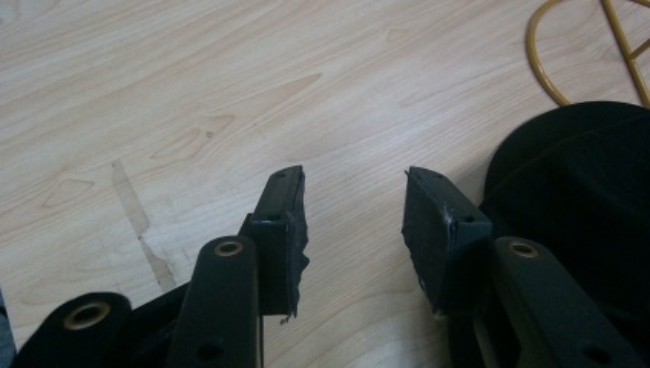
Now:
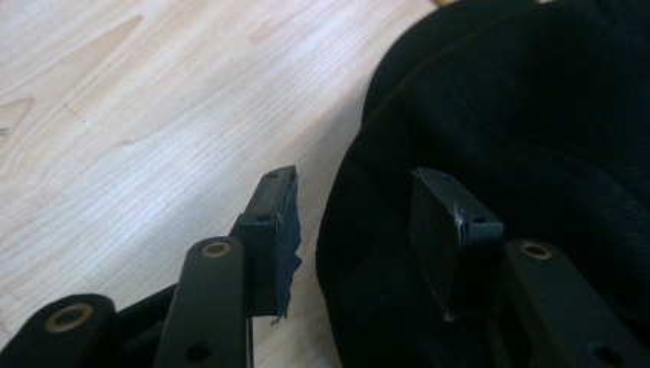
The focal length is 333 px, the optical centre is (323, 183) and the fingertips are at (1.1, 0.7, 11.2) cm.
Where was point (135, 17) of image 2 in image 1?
[317, 74]
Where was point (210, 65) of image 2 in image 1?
[366, 116]
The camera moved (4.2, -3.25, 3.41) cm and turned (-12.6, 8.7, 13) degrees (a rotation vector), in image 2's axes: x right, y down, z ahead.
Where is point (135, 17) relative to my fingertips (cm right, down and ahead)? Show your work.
Same point in image 1: (317, 74)
Lens distortion: small
With the camera's turn undone = (317, 74) rotated by (12.6, -8.7, -13) degrees = (226, -7)
Shift in x = 226 - 135 = 91 px
Pixels from centre = 226 - 323 = -97 px
Depth = (focal length × move right - pixels from centre × move ahead) / shift = (333 × 4.2 - (-97) × 3.41) / 91 = (1398.6 - (-330.77)) / 91 = 1729.37 / 91 = 19.0 cm
Right of the camera = (x - centre x) × depth / focal length = (135 - 323) × 19.0 / 333 = -10.7 cm
Down from the camera = (y - centre y) × depth / focal length = (17 - 183) × 19.0 / 333 = -9.5 cm
Offset = (right, down, depth) - fingertips = (-10.7, -9.5, 19.0) - (1.1, 0.7, 11.2) = (-11.8, -10.2, 7.8) cm
Would closing now pinch that exact spot? no
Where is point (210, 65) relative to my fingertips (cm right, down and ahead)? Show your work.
Same point in image 1: (366, 116)
Lens distortion: small
With the camera's turn undone = (366, 116) rotated by (12.6, -8.7, -13) degrees = (291, 33)
Shift in x = 291 - 210 = 81 px
Pixels from centre = 291 - 323 = -32 px
Depth = (focal length × move right - pixels from centre × move ahead) / shift = (333 × 4.2 - (-32) × 3.41) / 81 = (1398.6 - (-109.12)) / 81 = 1507.72 / 81 = 18.6 cm
Right of the camera = (x - centre x) × depth / focal length = (210 - 323) × 18.6 / 333 = -6.3 cm
Down from the camera = (y - centre y) × depth / focal length = (65 - 183) × 18.6 / 333 = -6.6 cm
Offset = (right, down, depth) - fingertips = (-6.3, -6.6, 18.6) - (1.1, 0.7, 11.2) = (-7.4, -7.3, 7.4) cm
Would closing now pinch that exact spot? no
